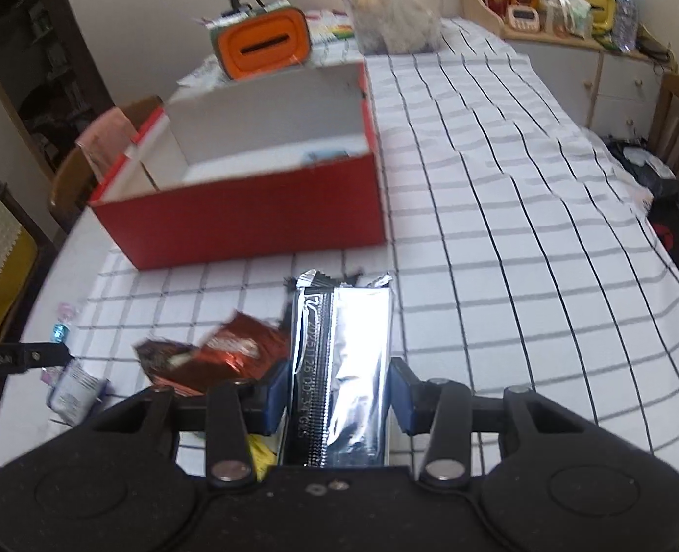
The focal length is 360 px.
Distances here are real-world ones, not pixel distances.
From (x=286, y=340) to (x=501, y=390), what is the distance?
0.163 meters

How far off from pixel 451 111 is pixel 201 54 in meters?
0.932

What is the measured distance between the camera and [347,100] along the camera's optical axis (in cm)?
42.6

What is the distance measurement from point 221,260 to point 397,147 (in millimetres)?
252

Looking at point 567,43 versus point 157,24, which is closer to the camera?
point 567,43

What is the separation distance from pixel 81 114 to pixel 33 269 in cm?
177.3

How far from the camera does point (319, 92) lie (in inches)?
16.50

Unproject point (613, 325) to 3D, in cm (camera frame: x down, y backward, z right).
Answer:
(4.2, -24.5, 23.4)

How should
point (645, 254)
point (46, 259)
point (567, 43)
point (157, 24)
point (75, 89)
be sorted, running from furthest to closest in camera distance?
point (75, 89), point (46, 259), point (157, 24), point (567, 43), point (645, 254)

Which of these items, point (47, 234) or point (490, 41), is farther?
point (47, 234)

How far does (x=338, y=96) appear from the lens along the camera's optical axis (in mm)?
423

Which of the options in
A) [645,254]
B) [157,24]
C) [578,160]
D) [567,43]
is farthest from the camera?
[157,24]

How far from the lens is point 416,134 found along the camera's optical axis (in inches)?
17.61

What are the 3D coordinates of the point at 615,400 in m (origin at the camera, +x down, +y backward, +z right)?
(0.095, -0.209, 0.213)

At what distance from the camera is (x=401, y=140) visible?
0.441m

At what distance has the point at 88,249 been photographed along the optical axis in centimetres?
43.3

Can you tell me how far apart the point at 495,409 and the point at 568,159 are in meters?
0.418

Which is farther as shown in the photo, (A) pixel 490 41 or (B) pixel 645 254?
(A) pixel 490 41

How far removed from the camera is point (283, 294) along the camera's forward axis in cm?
32.6

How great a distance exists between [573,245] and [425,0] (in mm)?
574

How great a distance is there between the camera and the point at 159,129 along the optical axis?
413 mm

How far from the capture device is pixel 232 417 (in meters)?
0.075

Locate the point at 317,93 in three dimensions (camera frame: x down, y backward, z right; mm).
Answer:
(-230, -420, -27)
